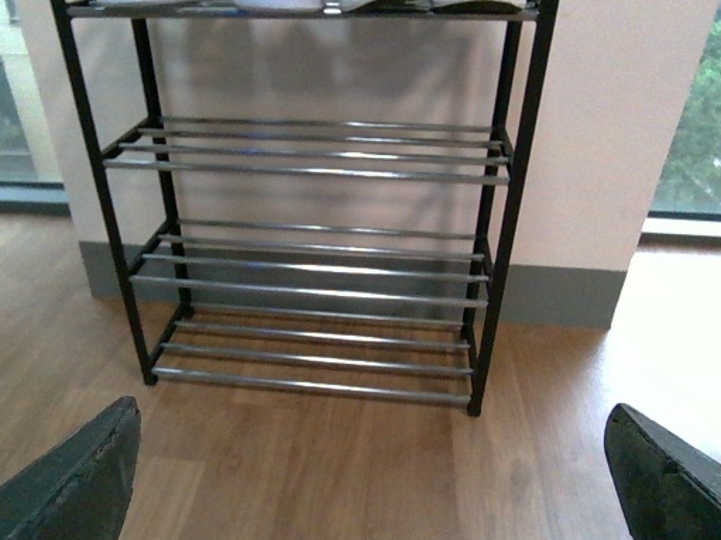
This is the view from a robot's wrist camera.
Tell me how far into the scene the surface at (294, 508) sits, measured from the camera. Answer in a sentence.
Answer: Along the camera's viewing axis, the surface at (294, 508) is 67.0 cm out.
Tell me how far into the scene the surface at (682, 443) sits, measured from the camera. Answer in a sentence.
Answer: Along the camera's viewing axis, the surface at (682, 443) is 8.7 cm out.
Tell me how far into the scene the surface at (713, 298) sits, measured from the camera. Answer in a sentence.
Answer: Along the camera's viewing axis, the surface at (713, 298) is 109.0 cm out.
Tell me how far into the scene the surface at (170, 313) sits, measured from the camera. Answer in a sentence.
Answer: Along the camera's viewing axis, the surface at (170, 313) is 100.9 cm out.
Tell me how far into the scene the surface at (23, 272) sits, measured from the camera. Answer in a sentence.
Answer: Along the camera's viewing axis, the surface at (23, 272) is 113.0 cm out.
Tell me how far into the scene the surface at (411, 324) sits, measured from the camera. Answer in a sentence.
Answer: Along the camera's viewing axis, the surface at (411, 324) is 99.1 cm out.
